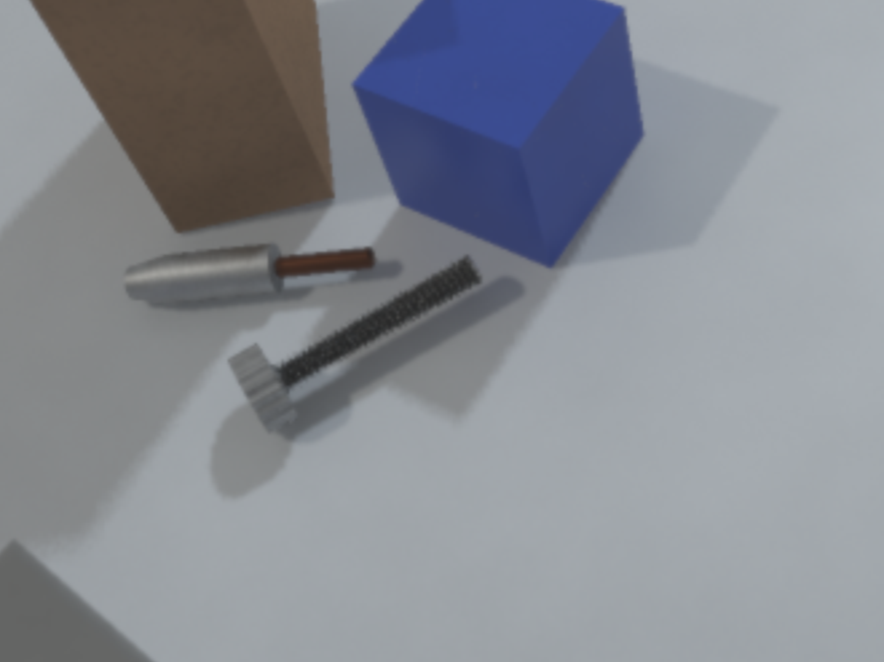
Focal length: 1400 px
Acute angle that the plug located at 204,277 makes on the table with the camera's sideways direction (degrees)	1
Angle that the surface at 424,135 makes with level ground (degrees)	90
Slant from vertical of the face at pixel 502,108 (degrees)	90
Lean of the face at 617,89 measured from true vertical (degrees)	0
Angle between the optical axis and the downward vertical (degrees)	35
